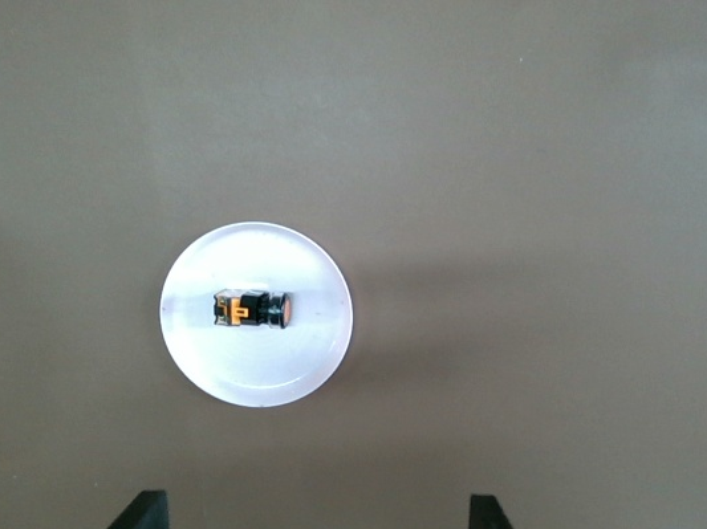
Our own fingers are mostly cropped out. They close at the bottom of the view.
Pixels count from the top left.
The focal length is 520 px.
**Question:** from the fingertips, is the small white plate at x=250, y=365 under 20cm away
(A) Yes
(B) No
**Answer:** B

